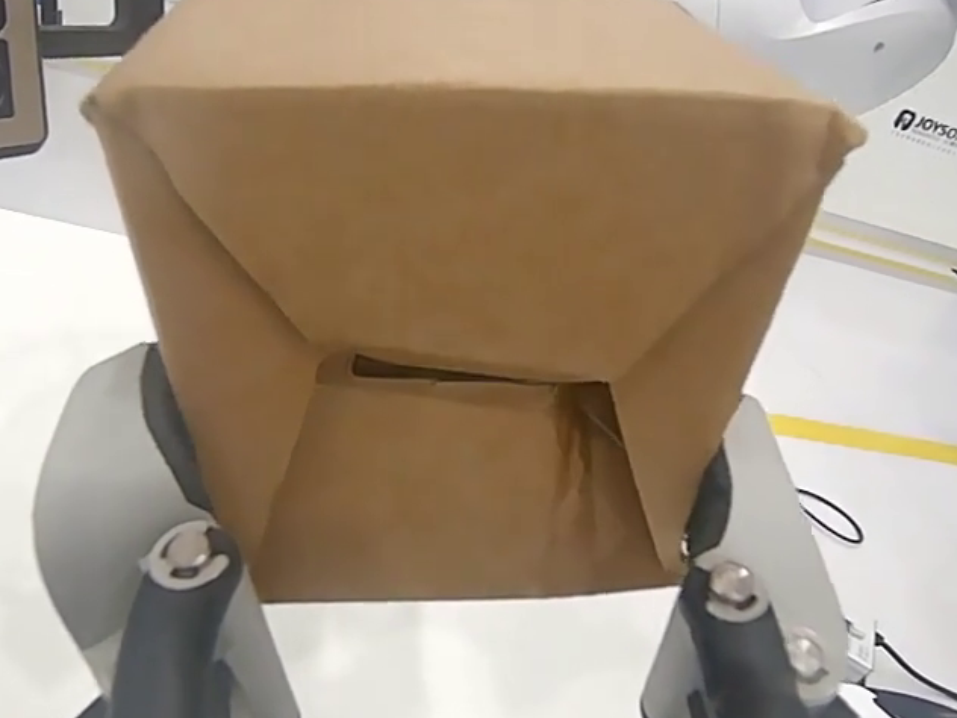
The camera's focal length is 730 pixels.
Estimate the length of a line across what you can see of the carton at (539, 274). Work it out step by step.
Physical size ≈ 7.5 cm
Edges: (143, 283), (793, 269)
Size in pixels = √((793 - 143)² + (283 - 269)²) = 650 px
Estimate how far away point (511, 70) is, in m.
0.07
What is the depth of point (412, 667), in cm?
35.0
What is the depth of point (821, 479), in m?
1.74
